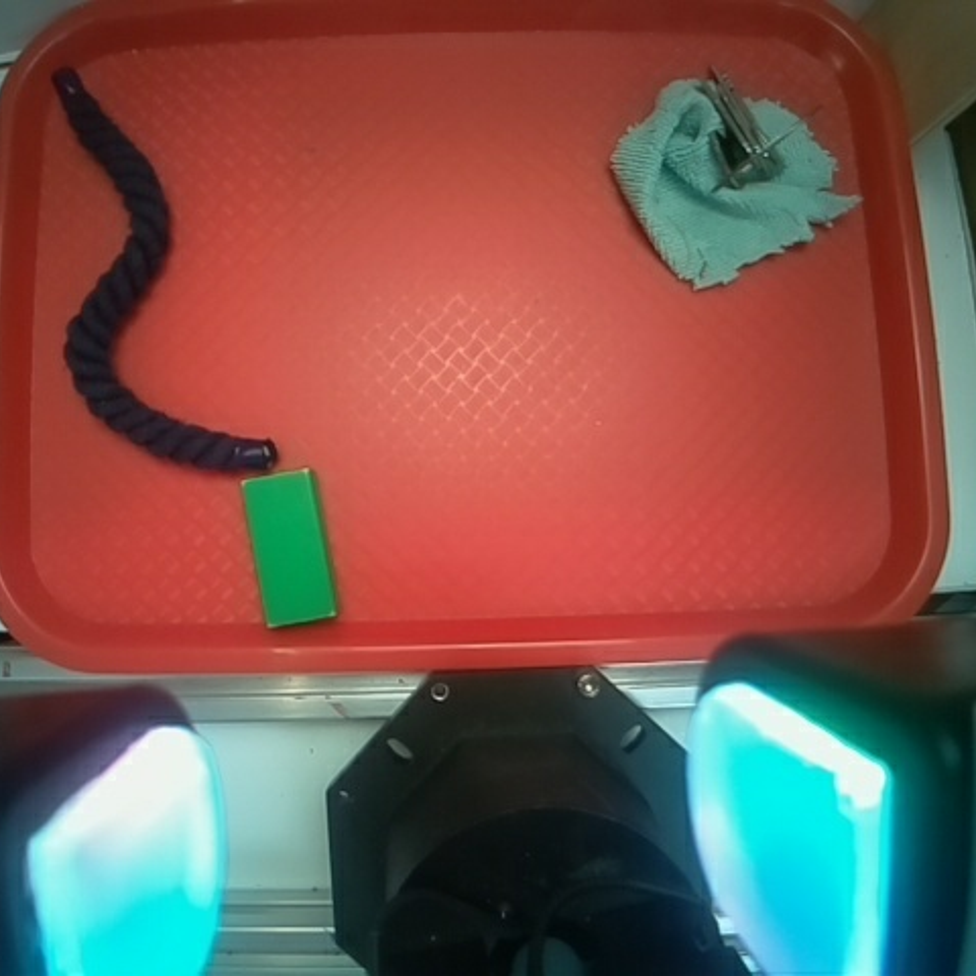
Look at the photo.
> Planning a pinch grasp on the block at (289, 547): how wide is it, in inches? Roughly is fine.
I'd say 1 inch.
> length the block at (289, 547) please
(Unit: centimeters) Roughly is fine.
I'd say 6 centimeters.
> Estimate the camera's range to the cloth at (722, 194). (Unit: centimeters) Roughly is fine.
The cloth at (722, 194) sits about 28 centimeters away.
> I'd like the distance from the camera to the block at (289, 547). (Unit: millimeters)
I'd say 270 millimeters.
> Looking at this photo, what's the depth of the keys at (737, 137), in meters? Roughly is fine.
It's about 0.28 meters away.
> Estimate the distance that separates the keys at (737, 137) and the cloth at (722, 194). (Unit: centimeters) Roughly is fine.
Just about 3 centimeters.
